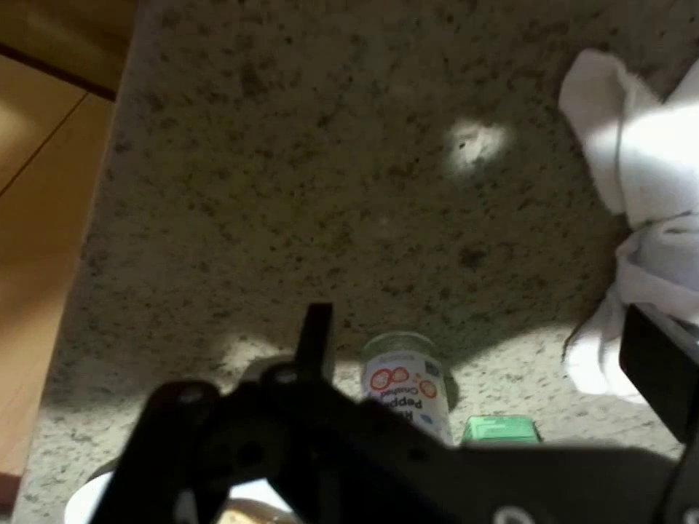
How far away does the spot at pixel (x=488, y=260) sit from the point where this was shot? Measure in inches. Answer in JSON.
Answer:
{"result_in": 10.5}
The spot at pixel (x=488, y=260) from the bottle at pixel (x=408, y=386), distance? Measure in inches. Answer in JSON.
Answer:
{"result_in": 2.9}
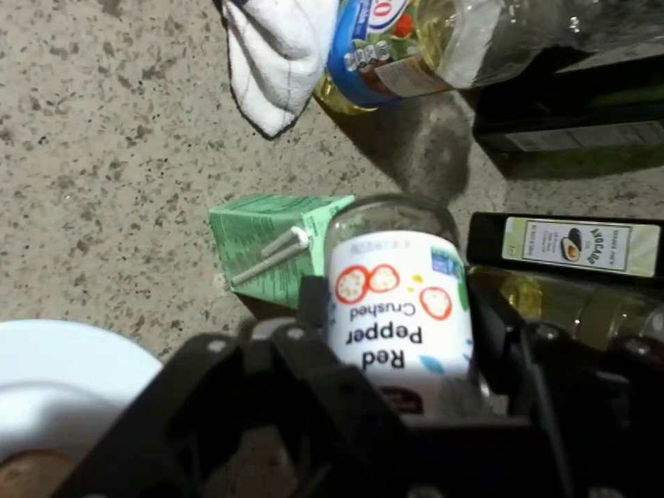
How far away does the red pepper bottle at pixel (x=399, y=319) sit from the point where this was shot? Measure in inches. Answer in JSON.
Answer:
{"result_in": 5.5}
The spot at pixel (x=557, y=234) from the spot at pixel (x=205, y=208), distance? Measure in inches. Answer in JSON.
Answer:
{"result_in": 12.9}
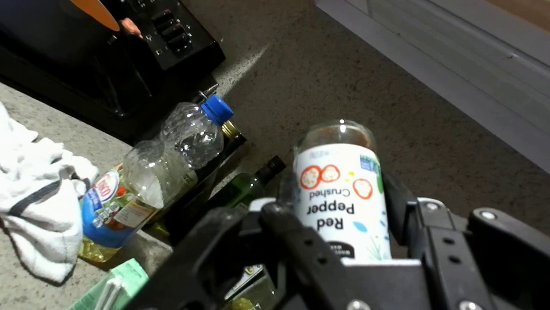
How far away does the bottle at pixel (x=340, y=190) sit from the point where this was shot? Measure in inches. Answer in JSON.
Answer:
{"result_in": 5.5}
The spot at pixel (x=162, y=163) from the bottle at pixel (x=340, y=190), distance? Measure in inches. Answer in JSON.
Answer:
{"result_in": 13.7}
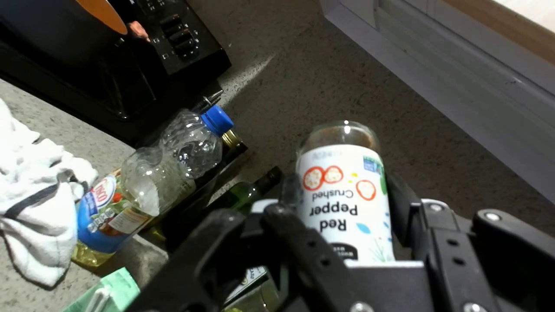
How far away does the tilted pepper bottle at pixel (x=345, y=190) sit from the point where this was shot? Measure in inches. Answer in JSON.
Answer:
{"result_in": 5.5}
The spot at pixel (x=71, y=102) from the tilted pepper bottle at pixel (x=345, y=190), distance? Measure in inches. Answer in JSON.
Answer:
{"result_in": 29.0}
